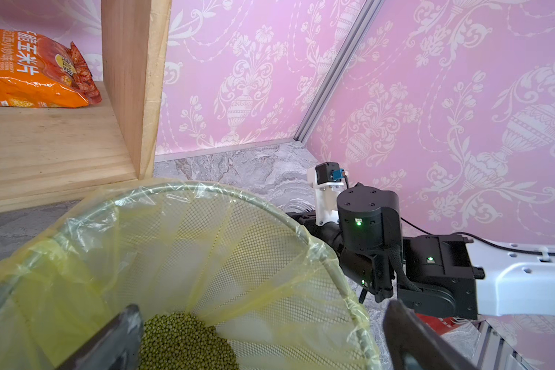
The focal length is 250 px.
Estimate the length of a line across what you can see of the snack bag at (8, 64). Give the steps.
Physical size ≈ 8.7 cm
Edge pixels: (6, 105), (11, 30)
Size in pixels = sqrt((11 - 6)^2 + (105 - 30)^2) = 75 px
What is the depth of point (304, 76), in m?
0.761
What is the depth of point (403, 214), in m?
0.746
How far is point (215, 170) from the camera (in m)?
0.652
